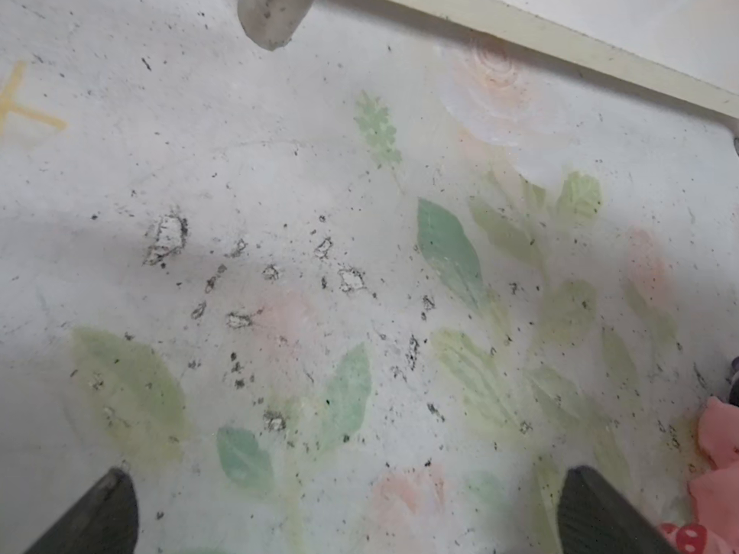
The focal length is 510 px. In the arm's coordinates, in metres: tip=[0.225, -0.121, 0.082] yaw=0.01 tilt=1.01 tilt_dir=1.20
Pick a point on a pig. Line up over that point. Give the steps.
Pig: pixel (735, 441)
Going straight down, the gripper lands at: (219, 492)
Offset right in the image ≈ 0.265 m
Offset up in the image ≈ 0.016 m
Image right, in the arm's axes = (cos(yaw), sin(yaw)) = (cos(0.01), sin(0.01)) = (1.000, 0.010)
Image up, in the arm's axes = (-sin(yaw), cos(yaw)) = (-0.010, 1.000)
Move = offset right × image right + offset up × image up = 0.265 × (1.000, 0.010) + 0.016 × (-0.010, 1.000) = (0.265, 0.019) m
Goal = tip + move = (0.225, -0.121) + (0.265, 0.019) = (0.490, -0.102) m
Length of the move = √(0.265² + 0.019²) = 0.266 m
Already lined up (within 0.02 m)? 0.266 ≥ 0.02, so no
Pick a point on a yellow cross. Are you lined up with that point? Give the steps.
Yellow cross: pixel (1, 100)
Going straight down, the gripper lands at: (219, 492)
Offset right in the image ≈ -0.078 m
Offset up in the image ≈ 0.100 m
Image right, in the arm's axes = (cos(yaw), sin(yaw)) = (cos(0.01), sin(0.01)) = (1.000, 0.010)
Image up, in the arm's axes = (-sin(yaw), cos(yaw)) = (-0.010, 1.000)
Move = offset right × image right + offset up × image up = -0.078 × (1.000, 0.010) + 0.100 × (-0.010, 1.000) = (-0.079, 0.099) m
Goal = tip + move = (0.225, -0.121) + (-0.079, 0.099) = (0.146, -0.022) m
Length of the move = √((-0.079)² + 0.099²) = 0.127 m
Lined up (within 0.02 m)? 0.127 ≥ 0.02, so no
